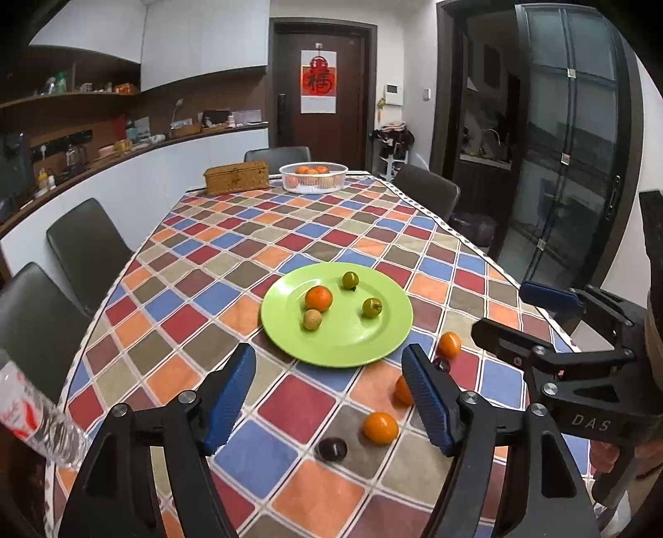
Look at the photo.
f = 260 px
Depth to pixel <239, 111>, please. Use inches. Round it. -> 67 in
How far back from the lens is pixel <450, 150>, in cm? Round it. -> 172 cm
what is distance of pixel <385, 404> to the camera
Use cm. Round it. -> 26 cm
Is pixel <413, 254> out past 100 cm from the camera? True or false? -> False
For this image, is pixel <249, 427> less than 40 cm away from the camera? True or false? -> True
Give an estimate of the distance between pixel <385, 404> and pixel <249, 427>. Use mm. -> 156 mm
